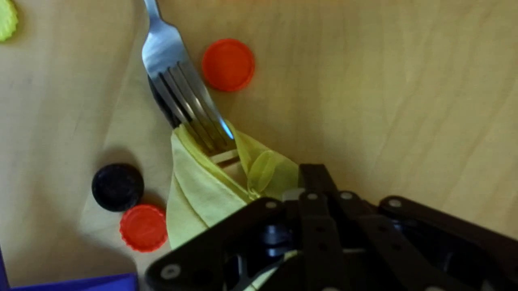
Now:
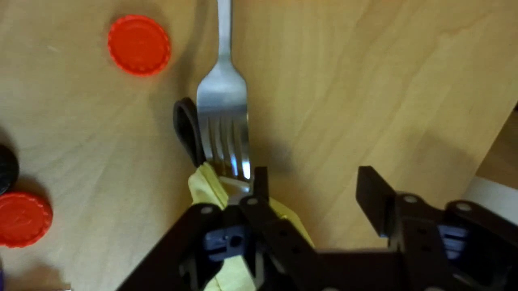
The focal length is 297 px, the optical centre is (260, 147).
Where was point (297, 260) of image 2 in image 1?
on the gripper
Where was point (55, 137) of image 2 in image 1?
[168, 155]
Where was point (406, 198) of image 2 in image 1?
on the gripper
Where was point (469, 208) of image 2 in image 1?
on the gripper
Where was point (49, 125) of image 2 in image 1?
[163, 145]
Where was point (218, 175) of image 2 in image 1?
moved
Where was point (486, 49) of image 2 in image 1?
out of view
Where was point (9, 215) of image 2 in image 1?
[139, 224]
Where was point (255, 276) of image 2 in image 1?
on the gripper
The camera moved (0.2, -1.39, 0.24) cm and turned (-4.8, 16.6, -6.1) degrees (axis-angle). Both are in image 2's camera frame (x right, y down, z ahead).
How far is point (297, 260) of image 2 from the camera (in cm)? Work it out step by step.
Same point in image 1: it moves with the camera, so can't triangulate
Depth by eye ≈ 8.3 cm
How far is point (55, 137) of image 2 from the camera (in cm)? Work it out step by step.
Same point in image 1: (168, 155)
Lens distortion: small
Without the rotation = (168, 155) rotated by (4.8, -16.6, 6.1) degrees = (62, 113)
Disparity in y = 113 - 137 = -24 px
Pixels from centre = 113 - 147 = -34 px
Depth = (focal length · move down - pixels from centre · move ahead) / disparity = (297 · (-1.39) - (-34) · 0.24) / (-24) = (-412.83 - (-8.16)) / (-24) = -404.67 / (-24) = 16.9 cm
